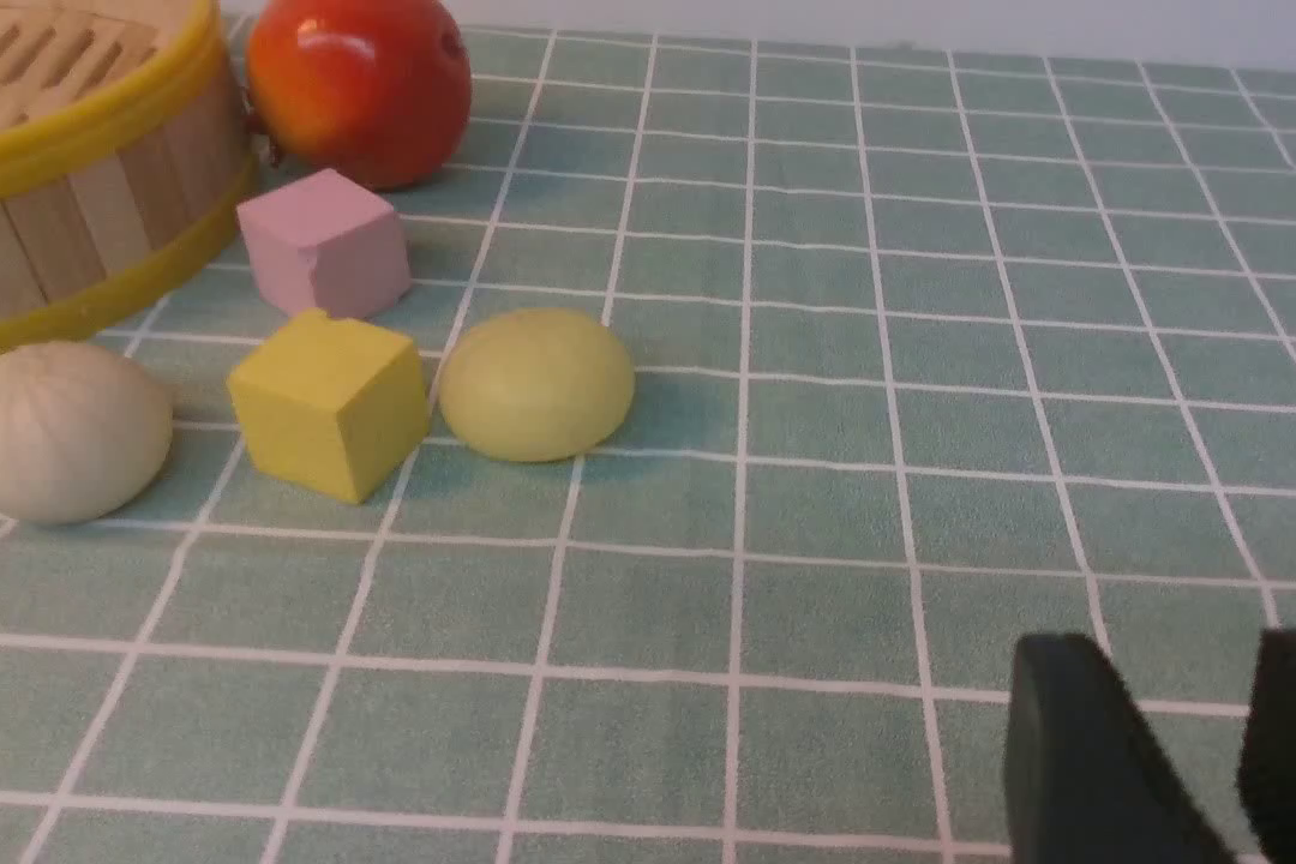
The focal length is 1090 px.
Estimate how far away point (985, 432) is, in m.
0.35
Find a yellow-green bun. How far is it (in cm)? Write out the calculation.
Position in the image: (535, 388)
Endpoints: (439, 385), (634, 385)
Size in pixels = 634 - 439 = 195 px
Physical size ~ 5.5 cm
Depth = focal length * physical size / size in pixels = 1090 * 5.5 / 195 = 30.7 cm
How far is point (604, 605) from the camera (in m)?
0.29
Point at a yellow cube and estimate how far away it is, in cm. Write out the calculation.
Position in the image: (328, 388)
Endpoints: (234, 368), (424, 436)
Size in pixels = sqrt((424 - 234)**2 + (436 - 368)**2) = 202 px
Physical size ~ 5.4 cm
Depth = focal length * physical size / size in pixels = 1090 * 5.4 / 202 = 29.1 cm
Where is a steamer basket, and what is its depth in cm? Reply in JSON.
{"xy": [103, 160], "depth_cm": 33.2}
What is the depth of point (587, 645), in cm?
27.6
